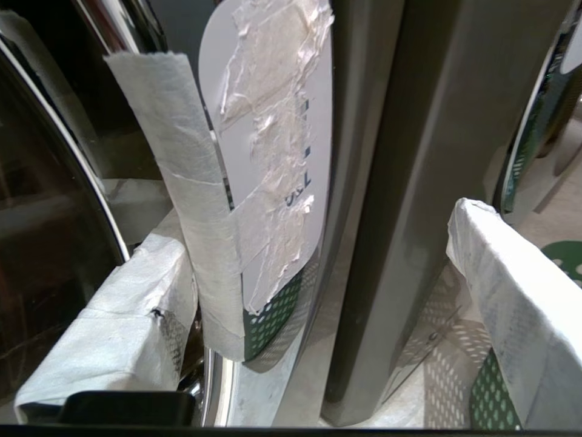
Depth reading at point [577, 192]?
About 1.05 m from the camera.
What is the direct line distance between point [577, 192] and point [421, 153]?
1.08 m or so.
Quick one: depth of point [347, 383]?
I'd say 0.41 m.
Let me know the depth of point [387, 152].
Approximately 0.22 m.
Depth estimate for point [421, 153], please.
Close to 0.22 m.
